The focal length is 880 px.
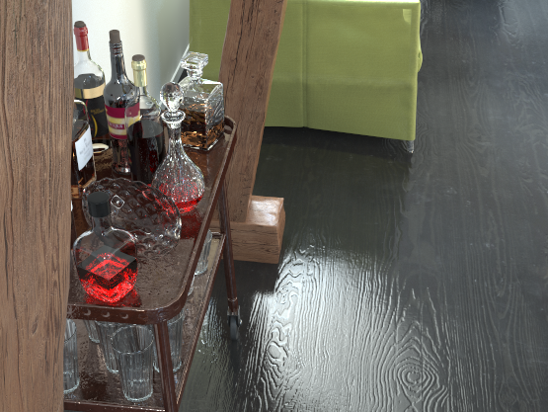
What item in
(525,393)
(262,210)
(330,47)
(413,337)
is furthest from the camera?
(330,47)

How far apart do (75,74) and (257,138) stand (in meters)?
0.79

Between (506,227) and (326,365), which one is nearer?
(326,365)

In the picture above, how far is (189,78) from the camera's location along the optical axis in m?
2.09

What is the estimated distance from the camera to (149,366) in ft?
5.86

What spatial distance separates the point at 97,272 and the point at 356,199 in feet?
5.76

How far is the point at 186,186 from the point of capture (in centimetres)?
180

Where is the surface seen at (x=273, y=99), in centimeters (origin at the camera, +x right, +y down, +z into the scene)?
(0, -42, 348)

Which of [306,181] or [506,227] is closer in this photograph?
[506,227]

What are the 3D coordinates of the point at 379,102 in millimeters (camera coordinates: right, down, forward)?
(411, -402, 3427)

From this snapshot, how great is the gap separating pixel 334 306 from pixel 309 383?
345 millimetres

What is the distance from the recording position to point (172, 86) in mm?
1721

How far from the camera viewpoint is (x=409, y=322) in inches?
104

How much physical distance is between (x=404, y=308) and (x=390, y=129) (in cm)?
99

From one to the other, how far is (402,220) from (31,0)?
2.83 meters

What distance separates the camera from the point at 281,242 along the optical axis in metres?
2.96

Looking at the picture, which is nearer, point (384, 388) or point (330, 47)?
point (384, 388)

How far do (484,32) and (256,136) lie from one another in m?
2.28

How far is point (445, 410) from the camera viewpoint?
2.35m

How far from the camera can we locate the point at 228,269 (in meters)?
2.40

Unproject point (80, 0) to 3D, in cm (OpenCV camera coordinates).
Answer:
(-58, -61, 265)

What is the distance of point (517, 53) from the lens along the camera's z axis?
430 cm

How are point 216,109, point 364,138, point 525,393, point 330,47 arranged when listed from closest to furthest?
point 216,109, point 525,393, point 330,47, point 364,138
